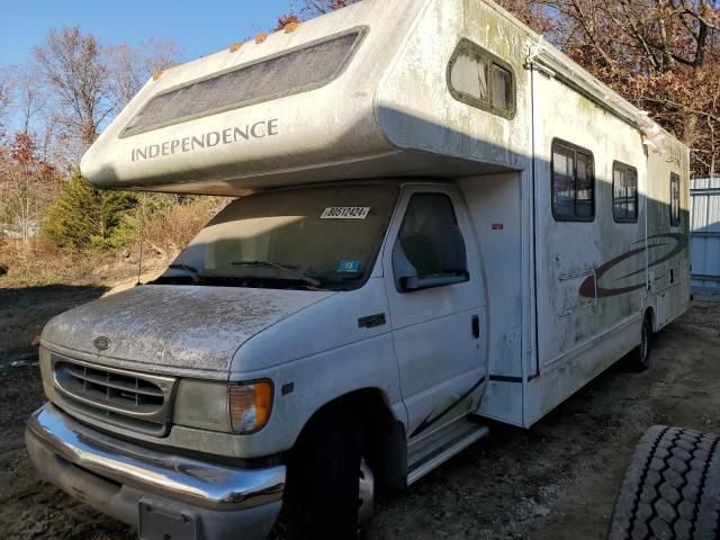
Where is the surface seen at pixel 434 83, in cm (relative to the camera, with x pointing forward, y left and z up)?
(323, -43, 107)

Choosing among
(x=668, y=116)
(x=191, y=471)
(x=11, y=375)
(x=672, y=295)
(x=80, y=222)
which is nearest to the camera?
(x=191, y=471)

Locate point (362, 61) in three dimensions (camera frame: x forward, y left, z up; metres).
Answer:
(3.08, -0.02, 1.14)

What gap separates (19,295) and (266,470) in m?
13.3

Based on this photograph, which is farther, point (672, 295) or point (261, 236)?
point (672, 295)

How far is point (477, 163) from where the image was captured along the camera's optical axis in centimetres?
367

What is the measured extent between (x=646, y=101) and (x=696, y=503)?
16057 millimetres

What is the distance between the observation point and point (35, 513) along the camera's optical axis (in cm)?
355

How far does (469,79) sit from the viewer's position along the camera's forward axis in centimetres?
358

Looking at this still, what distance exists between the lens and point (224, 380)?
2465mm

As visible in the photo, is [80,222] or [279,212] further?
[80,222]

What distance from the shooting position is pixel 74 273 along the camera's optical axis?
16.7m

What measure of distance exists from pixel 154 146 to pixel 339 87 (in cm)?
154

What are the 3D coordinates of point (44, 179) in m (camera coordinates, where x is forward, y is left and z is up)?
(23.11, 12.95, 3.72)

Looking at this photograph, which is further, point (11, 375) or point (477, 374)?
point (11, 375)

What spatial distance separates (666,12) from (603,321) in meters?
13.3

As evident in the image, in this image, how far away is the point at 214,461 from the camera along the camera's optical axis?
8.39ft

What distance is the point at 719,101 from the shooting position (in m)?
15.0

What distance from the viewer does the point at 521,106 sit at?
161 inches

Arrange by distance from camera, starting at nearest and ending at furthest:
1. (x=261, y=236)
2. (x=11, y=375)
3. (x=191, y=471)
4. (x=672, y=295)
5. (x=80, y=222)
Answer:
(x=191, y=471), (x=261, y=236), (x=11, y=375), (x=672, y=295), (x=80, y=222)

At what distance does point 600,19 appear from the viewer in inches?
660

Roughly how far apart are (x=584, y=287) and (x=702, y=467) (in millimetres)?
2837

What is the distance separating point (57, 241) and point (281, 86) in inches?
717
